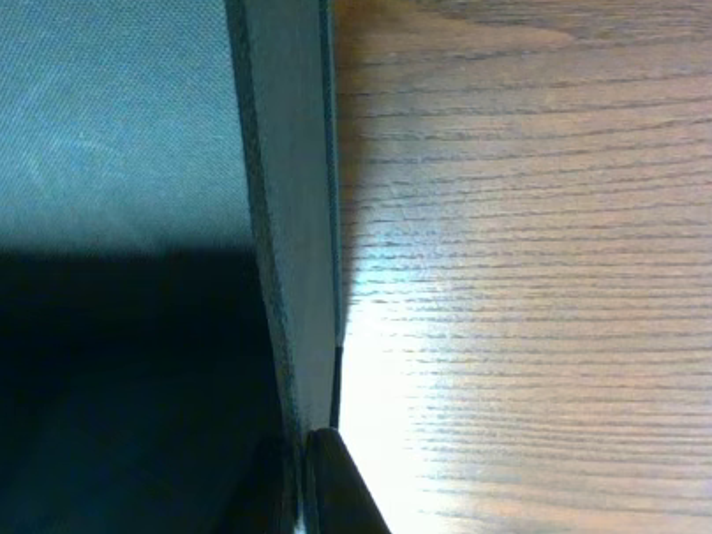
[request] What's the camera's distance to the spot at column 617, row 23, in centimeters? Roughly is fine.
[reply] 12cm
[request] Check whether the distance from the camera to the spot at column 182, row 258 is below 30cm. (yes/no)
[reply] yes
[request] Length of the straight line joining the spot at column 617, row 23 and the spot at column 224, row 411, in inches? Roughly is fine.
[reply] 5in
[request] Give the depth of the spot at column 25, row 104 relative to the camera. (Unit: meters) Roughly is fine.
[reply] 0.13m
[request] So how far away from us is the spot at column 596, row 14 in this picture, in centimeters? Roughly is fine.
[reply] 12cm
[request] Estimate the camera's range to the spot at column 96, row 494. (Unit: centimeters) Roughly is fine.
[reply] 13cm
